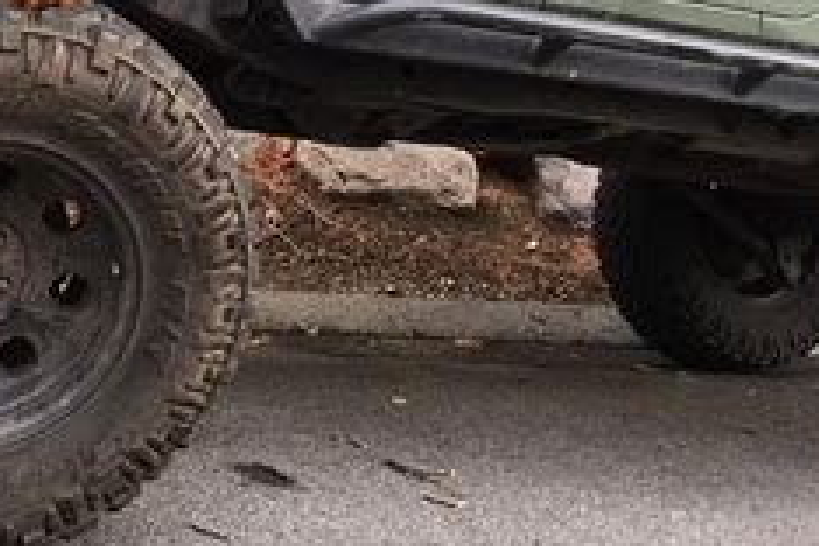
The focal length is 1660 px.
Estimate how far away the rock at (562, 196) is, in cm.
658.6
